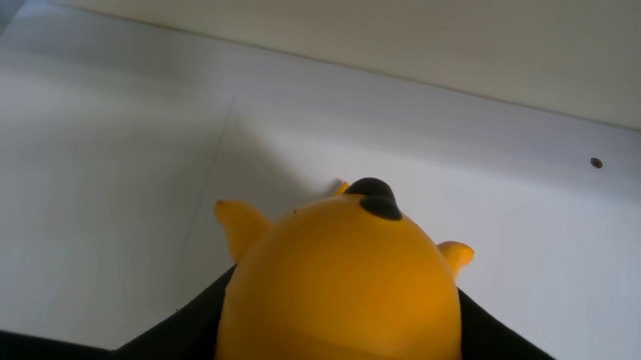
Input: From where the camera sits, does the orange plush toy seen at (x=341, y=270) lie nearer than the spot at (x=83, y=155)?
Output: Yes.
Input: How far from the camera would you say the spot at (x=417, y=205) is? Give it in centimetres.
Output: 18.4 centimetres.
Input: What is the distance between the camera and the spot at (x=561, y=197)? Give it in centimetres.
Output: 19.6 centimetres.
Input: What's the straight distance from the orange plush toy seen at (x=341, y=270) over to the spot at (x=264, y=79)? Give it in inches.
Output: 6.6 inches.
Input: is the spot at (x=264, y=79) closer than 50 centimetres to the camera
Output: Yes.
